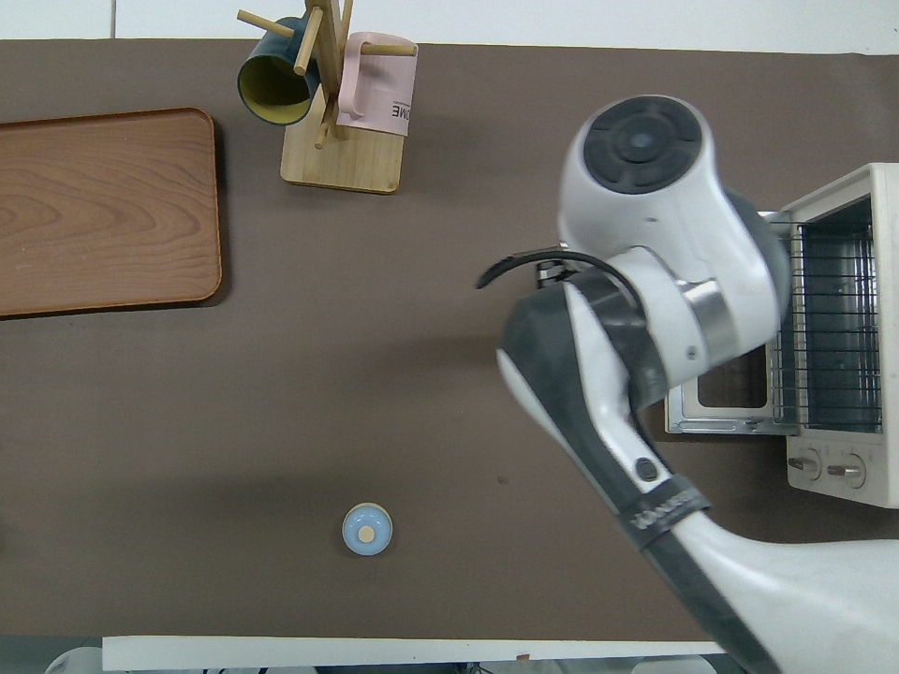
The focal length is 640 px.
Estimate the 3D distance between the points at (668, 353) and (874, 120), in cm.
76.6
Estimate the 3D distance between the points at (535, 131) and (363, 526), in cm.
57.3
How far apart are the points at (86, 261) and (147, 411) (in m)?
0.215
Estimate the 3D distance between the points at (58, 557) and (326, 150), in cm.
63.2
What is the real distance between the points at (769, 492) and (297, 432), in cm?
62.2
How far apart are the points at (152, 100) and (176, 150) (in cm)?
7.8
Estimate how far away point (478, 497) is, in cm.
83.9
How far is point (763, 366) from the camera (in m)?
0.836
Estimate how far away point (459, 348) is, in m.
0.851
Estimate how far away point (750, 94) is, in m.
0.884
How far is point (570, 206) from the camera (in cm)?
43.8
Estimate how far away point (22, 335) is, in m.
0.848
